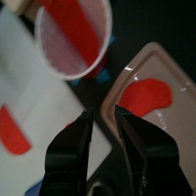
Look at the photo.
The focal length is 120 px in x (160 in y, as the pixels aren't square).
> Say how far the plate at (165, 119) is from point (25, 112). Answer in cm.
Approx. 36 cm
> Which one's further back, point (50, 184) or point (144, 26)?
Point (144, 26)
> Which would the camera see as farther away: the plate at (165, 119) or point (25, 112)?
Point (25, 112)
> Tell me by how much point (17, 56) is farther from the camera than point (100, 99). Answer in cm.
Approx. 7 cm
